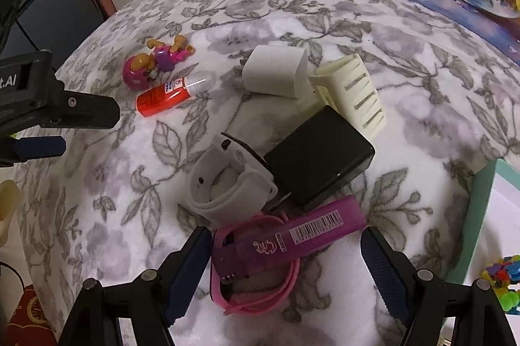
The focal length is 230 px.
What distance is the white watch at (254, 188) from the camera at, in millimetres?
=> 108
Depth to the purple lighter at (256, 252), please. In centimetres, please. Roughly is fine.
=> 11
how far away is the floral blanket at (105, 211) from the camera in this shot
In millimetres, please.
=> 148
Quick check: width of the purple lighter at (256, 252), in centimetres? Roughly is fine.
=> 2
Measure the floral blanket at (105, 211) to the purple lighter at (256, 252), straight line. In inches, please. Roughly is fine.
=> 6
